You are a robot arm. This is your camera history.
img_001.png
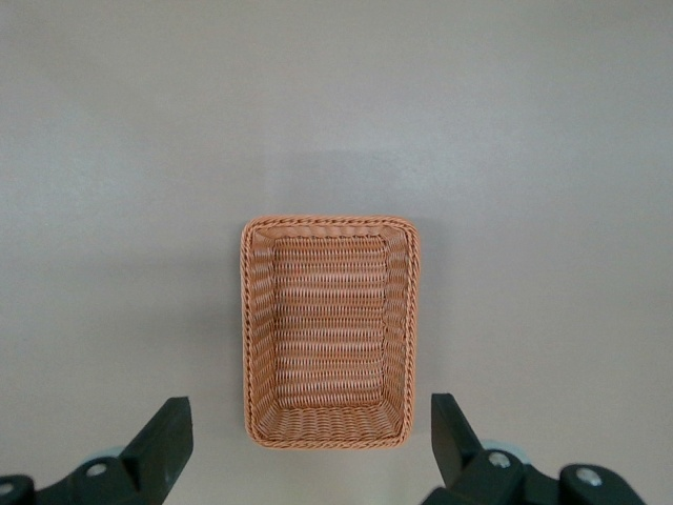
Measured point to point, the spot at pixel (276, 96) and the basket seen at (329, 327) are 35.1 centimeters apart.
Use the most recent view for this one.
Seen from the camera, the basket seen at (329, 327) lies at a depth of 62.4 centimeters.
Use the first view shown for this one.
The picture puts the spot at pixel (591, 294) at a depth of 62.1 centimeters.
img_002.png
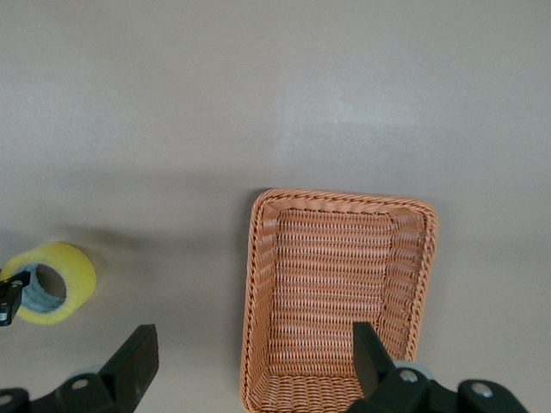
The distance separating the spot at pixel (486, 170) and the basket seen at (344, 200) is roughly 22.7 centimeters.
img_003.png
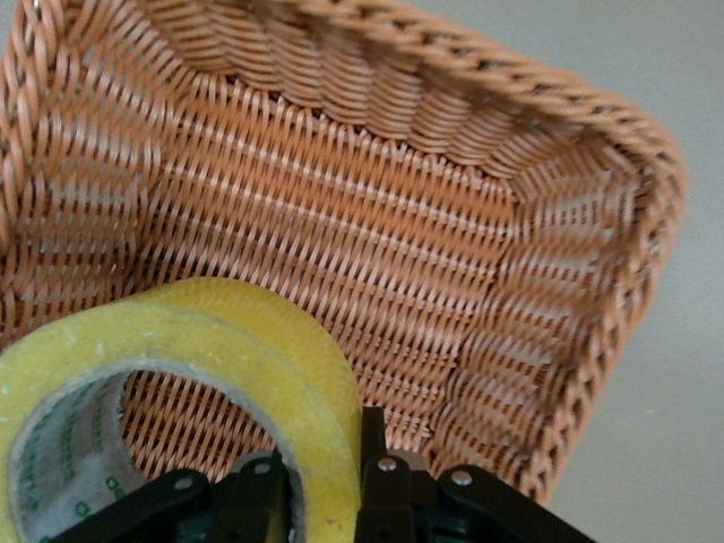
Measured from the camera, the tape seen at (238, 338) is 10.6 centimeters away.
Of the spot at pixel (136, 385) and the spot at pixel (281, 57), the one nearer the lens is the spot at pixel (281, 57).
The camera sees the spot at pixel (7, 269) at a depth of 15.7 centimeters.
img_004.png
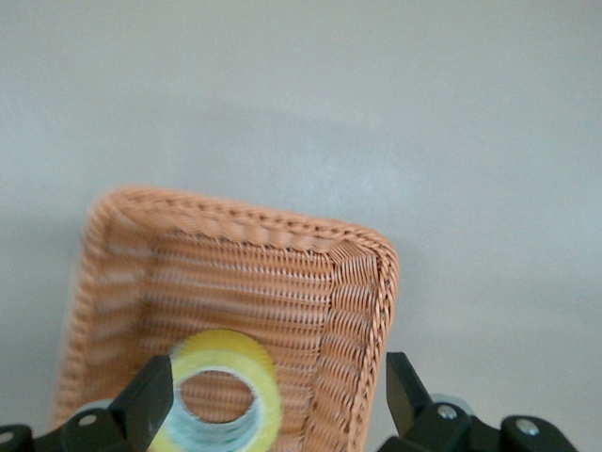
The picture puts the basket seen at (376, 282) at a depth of 30.1 centimeters.
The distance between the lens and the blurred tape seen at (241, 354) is 30.6 centimeters.
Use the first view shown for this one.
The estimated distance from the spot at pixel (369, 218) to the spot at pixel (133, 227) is 35.7 centimeters.
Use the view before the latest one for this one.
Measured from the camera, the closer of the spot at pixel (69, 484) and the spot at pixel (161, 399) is the spot at pixel (69, 484).
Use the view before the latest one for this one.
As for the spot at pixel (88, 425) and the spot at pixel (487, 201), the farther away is the spot at pixel (487, 201).
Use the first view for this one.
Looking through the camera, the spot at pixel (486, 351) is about 63.3 centimeters away.
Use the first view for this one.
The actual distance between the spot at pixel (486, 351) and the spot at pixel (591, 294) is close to 18.3 centimeters.
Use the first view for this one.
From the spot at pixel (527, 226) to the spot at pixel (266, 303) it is 40.7 centimeters.
